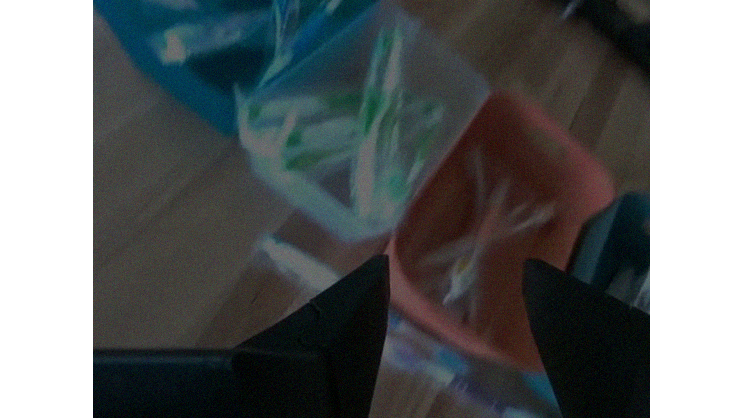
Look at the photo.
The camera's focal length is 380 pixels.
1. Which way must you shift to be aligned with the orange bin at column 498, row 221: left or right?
right
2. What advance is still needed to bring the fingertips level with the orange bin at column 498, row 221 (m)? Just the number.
0.211
